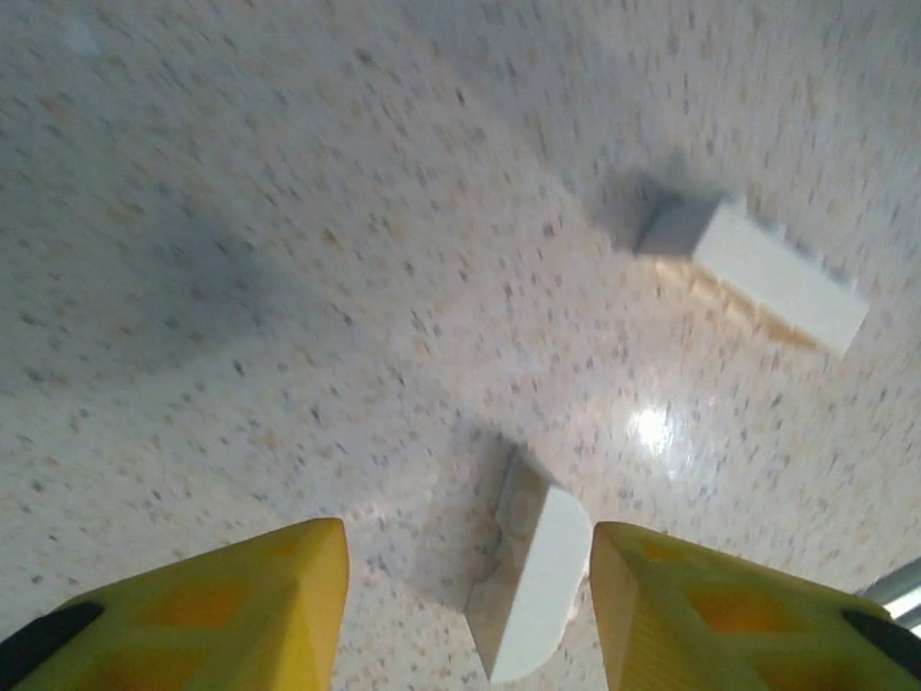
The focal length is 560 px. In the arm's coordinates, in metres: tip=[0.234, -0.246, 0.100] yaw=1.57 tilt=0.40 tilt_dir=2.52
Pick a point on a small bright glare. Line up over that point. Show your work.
Small bright glare: at (651, 428)
Spot straight below the gripper: (402, 412)
Gap right in the image: about 0.088 m
Gap up in the image: about -0.011 m
Image right, in the arm's axes = (cos(yaw), sin(yaw)) = (cos(1.57), sin(1.57)) = (0.001, 1.000)
Image up, in the arm's axes = (-sin(yaw), cos(yaw)) = (-1.000, 0.001)
Move = gap right * image right + gap up * image up = 0.088 * (0.001, 1.000) + (-0.011) * (-1.000, 0.001) = (0.011, 0.088) m
New position = tip + move = (0.234, -0.246) + (0.011, 0.088) = (0.245, -0.158) m
Distance to move = sqrt(0.011^2 + 0.088^2) = 0.089 m
Lined up before moving (within 0.02 m)? 0.089 >= 0.02, so no
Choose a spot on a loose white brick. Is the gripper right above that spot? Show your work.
Loose white brick: at (530, 583)
Spot straight below the gripper: (402, 412)
Gap right in the image: about 0.033 m
Gap up in the image: about -0.045 m
Image right, in the arm's axes = (cos(yaw), sin(yaw)) = (cos(1.57), sin(1.57)) = (0.001, 1.000)
Image up, in the arm's axes = (-sin(yaw), cos(yaw)) = (-1.000, 0.001)
Move = gap right * image right + gap up * image up = 0.033 * (0.001, 1.000) + (-0.045) * (-1.000, 0.001) = (0.045, 0.033) m
New position = tip + move = (0.234, -0.246) + (0.045, 0.033) = (0.279, -0.213) m
Distance to move = sqrt(0.045^2 + 0.033^2) = 0.056 m
Lined up (within 0.02 m)? 0.056 >= 0.02, so no
